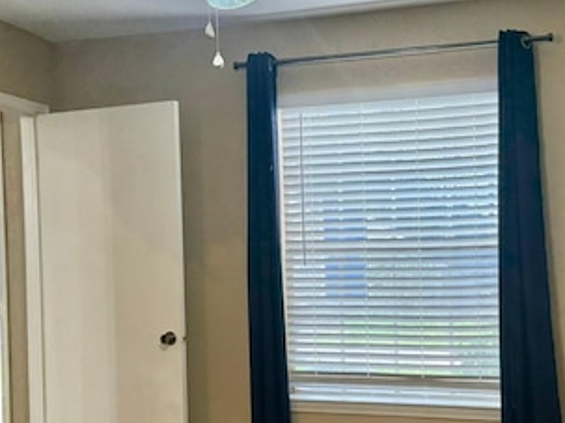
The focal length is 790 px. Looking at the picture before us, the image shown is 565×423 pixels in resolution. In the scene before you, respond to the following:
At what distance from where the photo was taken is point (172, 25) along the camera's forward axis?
395 centimetres

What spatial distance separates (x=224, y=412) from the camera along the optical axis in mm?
3877

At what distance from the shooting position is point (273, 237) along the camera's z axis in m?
3.71

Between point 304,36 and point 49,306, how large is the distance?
184 cm

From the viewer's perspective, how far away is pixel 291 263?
3846 millimetres

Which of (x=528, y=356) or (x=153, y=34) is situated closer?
(x=528, y=356)

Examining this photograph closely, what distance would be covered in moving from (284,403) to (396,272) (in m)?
0.81

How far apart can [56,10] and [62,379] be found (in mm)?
1779

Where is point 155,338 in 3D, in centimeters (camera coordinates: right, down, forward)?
(-60, 60, 370)

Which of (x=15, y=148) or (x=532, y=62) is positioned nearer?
(x=532, y=62)

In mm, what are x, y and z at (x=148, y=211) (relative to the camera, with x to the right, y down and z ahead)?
(-636, 2, 3725)

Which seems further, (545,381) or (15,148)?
(15,148)

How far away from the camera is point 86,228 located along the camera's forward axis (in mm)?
3842

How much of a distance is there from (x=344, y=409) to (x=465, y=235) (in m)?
0.98

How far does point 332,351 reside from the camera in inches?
149

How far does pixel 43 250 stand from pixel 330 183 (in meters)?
1.48

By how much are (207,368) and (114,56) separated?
1673mm

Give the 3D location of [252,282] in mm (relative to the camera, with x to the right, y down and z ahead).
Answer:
(-142, 337, 3724)

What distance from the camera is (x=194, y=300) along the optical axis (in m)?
3.94

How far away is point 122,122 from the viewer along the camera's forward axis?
3.79 m

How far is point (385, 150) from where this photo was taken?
372 centimetres
